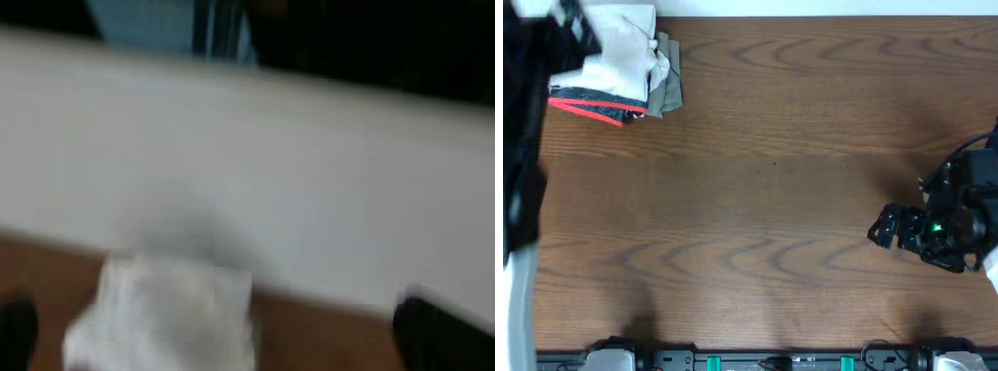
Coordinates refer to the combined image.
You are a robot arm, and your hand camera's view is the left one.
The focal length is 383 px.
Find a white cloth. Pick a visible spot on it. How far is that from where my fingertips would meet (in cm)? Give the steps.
Where the fingertips would meet: pixel (213, 312), depth ≈ 9.5 cm
White cloth: pixel (162, 323), depth ≈ 47.6 cm
Forward = object depth − fingertip depth = 47.6 − 9.5 = 38.1 cm
Right of the fingertips ≈ -6.8 cm
Down from the fingertips ≈ 14.8 cm
Distance = √(forward² + right² + down²) = √(38.1² + (-6.8)² + 14.8²) = 41.4 cm
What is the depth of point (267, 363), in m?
0.594
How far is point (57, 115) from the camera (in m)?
0.582
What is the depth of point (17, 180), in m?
0.678
